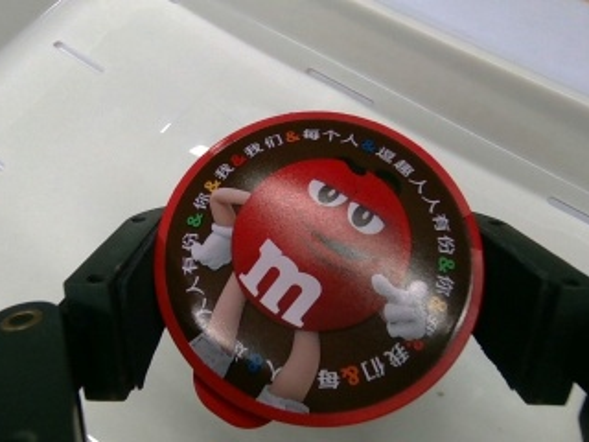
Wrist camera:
Identify whichever of the spot at [98, 54] and the spot at [310, 363] lies farther from the camera. Reply in plain English.
the spot at [98, 54]
Tell me how far it is between the spot at [148, 102] and the spot at [107, 295]. Give it in inches. Reply in plain English.
I'd say 5.4 in.
More than 1.9 in between the camera and the spot at [282, 374]? Yes or no?
yes
Estimate how far from the lens the spot at [256, 188] is. Give it in inches. Reply in plain English.
About 2.9 in.
Estimate the distance from the camera to the spot at [107, 295]. Give it in inches. Reply in plain English.
The camera is 2.5 in from the spot at [107, 295].
